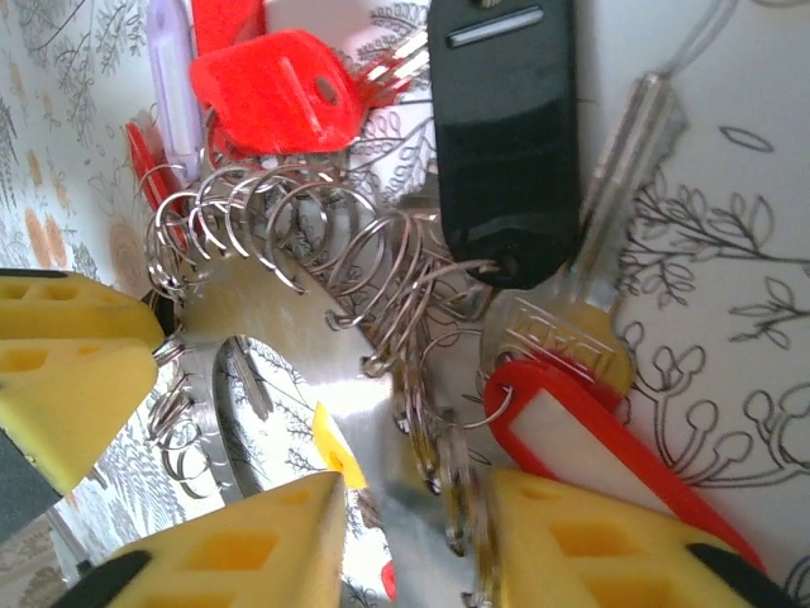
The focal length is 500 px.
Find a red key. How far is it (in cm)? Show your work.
Position in the image: (280, 89)
Endpoints: (309, 34), (309, 152)
Apparent size = 152 - 34 = 118 px
True size: about 2.2 cm
Depth = focal length * true size / apparent size = 500 * 2.2 / 118 = 9.3 cm
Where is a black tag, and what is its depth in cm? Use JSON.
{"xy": [501, 60], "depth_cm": 6.9}
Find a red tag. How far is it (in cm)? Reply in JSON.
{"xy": [554, 430], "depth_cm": 8.1}
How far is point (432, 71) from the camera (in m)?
0.08
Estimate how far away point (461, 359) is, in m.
0.09
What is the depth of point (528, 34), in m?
0.07
